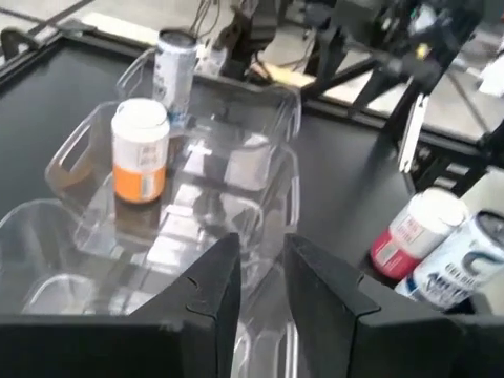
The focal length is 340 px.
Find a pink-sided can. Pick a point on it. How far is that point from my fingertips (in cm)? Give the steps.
Where the fingertips would meet: pixel (264, 252), depth ≈ 11.0 cm
Pink-sided can: pixel (434, 213), depth ≈ 38.6 cm
Forward = object depth − fingertip depth = 38.6 − 11.0 = 27.6 cm
Right of the fingertips ≈ 22.0 cm
Down from the fingertips ≈ 0.5 cm
Distance = √(forward² + right² + down²) = √(27.6² + 22.0² + 0.5²) = 35.3 cm
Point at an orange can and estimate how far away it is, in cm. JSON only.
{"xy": [140, 122], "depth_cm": 37.4}
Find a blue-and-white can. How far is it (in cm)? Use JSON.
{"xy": [487, 245], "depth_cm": 32.5}
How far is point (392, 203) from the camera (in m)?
0.58
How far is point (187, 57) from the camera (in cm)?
47.1
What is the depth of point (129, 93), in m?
0.50
